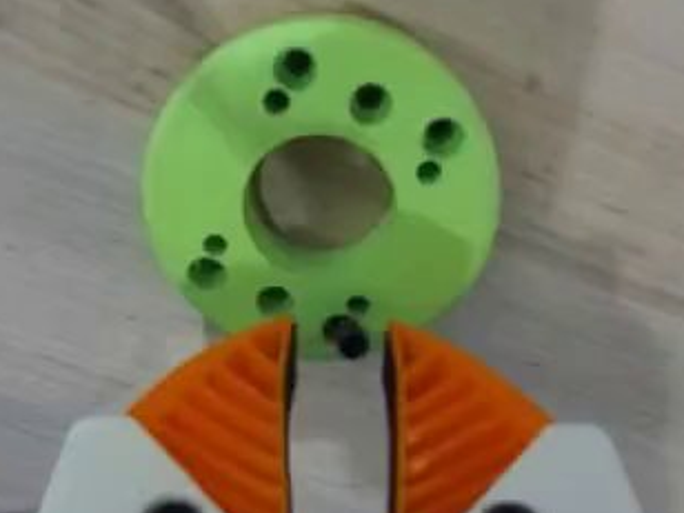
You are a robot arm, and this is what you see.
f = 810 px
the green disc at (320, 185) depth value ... 21.7 centimeters.
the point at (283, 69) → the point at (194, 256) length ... 5.2 centimeters.
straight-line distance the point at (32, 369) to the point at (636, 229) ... 18.1 centimeters.
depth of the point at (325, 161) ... 21.5 centimeters.
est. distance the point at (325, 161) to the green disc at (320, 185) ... 0.7 centimeters.
